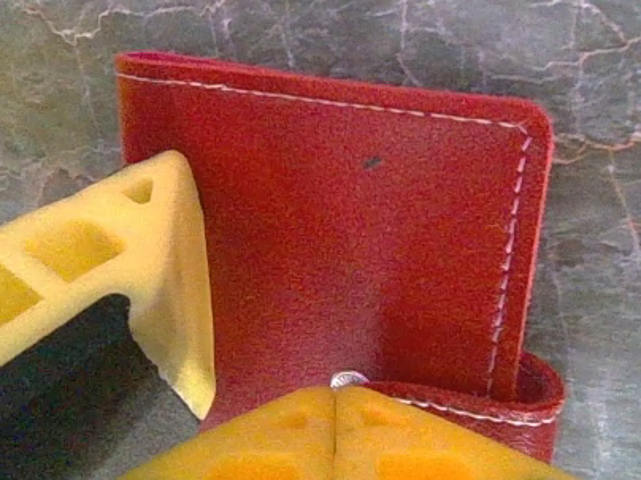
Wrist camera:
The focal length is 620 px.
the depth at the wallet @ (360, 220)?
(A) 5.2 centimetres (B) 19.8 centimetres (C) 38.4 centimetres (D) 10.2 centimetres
(D)
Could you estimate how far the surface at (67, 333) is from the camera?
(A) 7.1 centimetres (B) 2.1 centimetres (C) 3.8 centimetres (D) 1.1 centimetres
(A)
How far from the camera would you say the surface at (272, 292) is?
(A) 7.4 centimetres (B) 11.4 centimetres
(B)
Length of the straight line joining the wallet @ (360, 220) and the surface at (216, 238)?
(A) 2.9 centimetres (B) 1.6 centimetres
(A)
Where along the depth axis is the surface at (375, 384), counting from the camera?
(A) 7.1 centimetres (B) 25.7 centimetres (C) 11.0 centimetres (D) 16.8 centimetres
(C)
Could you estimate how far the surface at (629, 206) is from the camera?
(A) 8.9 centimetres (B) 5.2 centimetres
(A)
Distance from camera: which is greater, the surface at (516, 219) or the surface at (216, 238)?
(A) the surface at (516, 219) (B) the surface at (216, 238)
(B)
